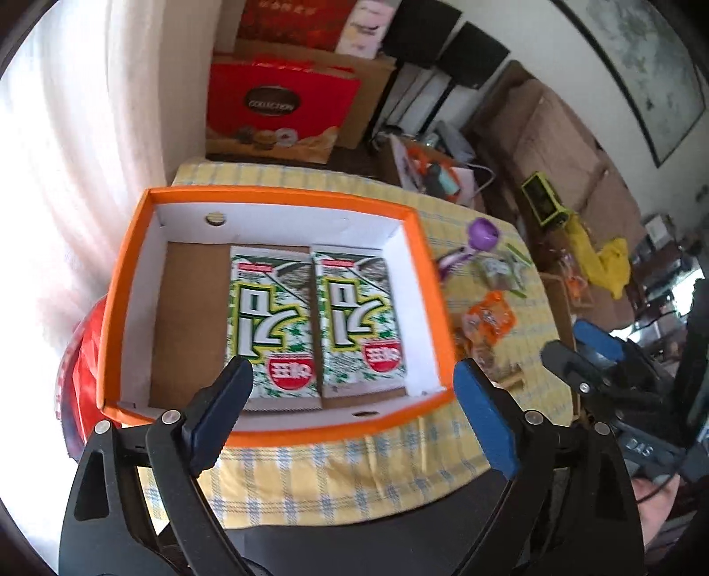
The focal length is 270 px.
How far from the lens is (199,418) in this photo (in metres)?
0.064

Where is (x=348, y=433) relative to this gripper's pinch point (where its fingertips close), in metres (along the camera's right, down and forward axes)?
(-0.002, 0.054, 0.016)

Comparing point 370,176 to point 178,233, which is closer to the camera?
point 178,233

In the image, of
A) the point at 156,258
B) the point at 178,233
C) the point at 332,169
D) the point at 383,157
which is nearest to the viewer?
the point at 156,258

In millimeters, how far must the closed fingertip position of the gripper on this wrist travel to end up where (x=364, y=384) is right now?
106

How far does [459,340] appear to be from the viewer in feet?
0.908

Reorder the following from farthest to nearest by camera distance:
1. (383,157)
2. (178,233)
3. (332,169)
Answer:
(383,157), (332,169), (178,233)

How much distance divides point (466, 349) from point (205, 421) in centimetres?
26.3

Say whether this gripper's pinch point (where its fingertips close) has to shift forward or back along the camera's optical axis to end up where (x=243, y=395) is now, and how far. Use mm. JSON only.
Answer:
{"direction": "back", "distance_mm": 40}

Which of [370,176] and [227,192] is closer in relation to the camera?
[227,192]

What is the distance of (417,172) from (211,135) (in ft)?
1.862

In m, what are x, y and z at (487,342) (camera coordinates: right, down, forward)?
(0.156, 0.065, 0.284)

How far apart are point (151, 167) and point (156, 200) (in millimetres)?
99

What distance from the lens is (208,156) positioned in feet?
1.704

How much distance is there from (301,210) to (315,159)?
45.2 centimetres

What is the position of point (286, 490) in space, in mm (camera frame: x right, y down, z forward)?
(-53, 164, 170)

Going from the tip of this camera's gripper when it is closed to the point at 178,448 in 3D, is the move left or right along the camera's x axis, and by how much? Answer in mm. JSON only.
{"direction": "left", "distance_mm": 46}

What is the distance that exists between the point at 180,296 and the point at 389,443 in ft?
0.758

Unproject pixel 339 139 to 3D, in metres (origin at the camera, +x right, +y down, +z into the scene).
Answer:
(-0.034, -0.393, 0.659)

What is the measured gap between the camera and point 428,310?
219 millimetres

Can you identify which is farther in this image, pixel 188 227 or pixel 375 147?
pixel 375 147

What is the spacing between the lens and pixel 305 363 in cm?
21.4

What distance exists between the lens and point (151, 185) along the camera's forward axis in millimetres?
241

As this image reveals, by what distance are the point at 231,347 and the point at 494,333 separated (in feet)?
0.986

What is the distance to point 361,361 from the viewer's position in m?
0.228

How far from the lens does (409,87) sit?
0.824m

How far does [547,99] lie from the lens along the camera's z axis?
62.9cm
